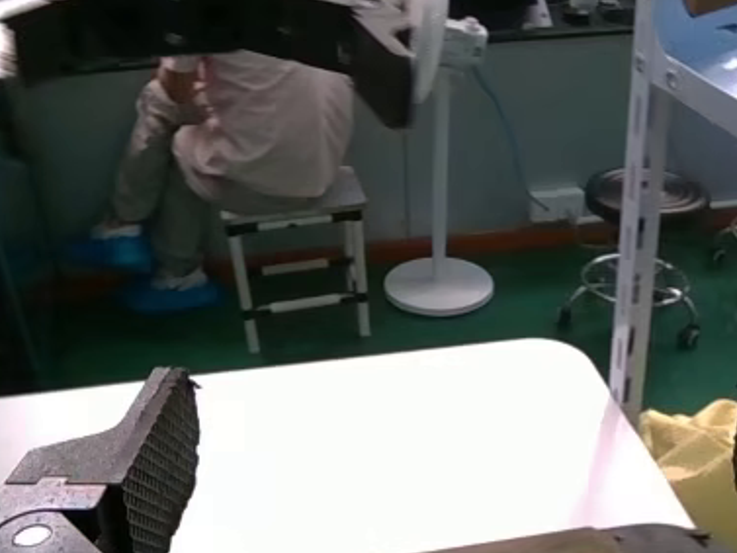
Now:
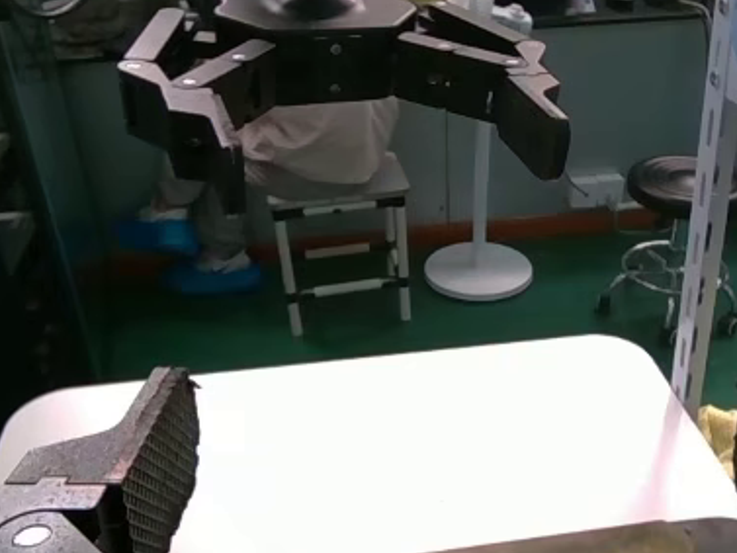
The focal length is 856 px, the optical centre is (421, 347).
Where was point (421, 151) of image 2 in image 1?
[379, 167]
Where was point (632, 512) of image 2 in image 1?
[571, 518]
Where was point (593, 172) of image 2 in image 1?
[553, 186]
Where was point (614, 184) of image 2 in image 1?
[574, 198]
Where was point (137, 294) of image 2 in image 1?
[91, 313]
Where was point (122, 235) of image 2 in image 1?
[74, 253]
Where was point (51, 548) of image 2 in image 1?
on the gripper
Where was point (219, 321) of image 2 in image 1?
[175, 339]
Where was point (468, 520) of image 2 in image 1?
[388, 531]
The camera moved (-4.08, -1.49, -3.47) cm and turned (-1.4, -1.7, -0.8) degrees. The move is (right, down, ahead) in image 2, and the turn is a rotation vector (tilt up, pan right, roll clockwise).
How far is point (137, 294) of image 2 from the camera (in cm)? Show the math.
Match in image 1: (91, 313)
Lens distortion: small
Without the rotation = (91, 313) rotated by (1.4, 1.7, 0.8) degrees = (120, 288)
Disparity in x = 120 - 137 = -17 px
Pixels from centre = 120 - 421 = -301 px
Depth = (focal length × move right - pixels from centre × move ahead) / disparity = (856 × (-4.08) - (-301) × (-3.47)) / (-17) = (-3492.48 - 1044.47) / (-17) = -4536.95 / (-17) = 266.9 cm
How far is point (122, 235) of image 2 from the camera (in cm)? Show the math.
Match in image 1: (74, 253)
Lens distortion: small
Without the rotation = (74, 253) rotated by (1.4, 1.7, 0.8) degrees = (104, 228)
Disparity in x = 104 - 122 = -18 px
Pixels from centre = 104 - 421 = -317 px
Depth = (focal length × move right - pixels from centre × move ahead) / disparity = (856 × (-4.08) - (-317) × (-3.47)) / (-18) = (-3492.48 - 1099.99) / (-18) = -4592.47 / (-18) = 255.1 cm
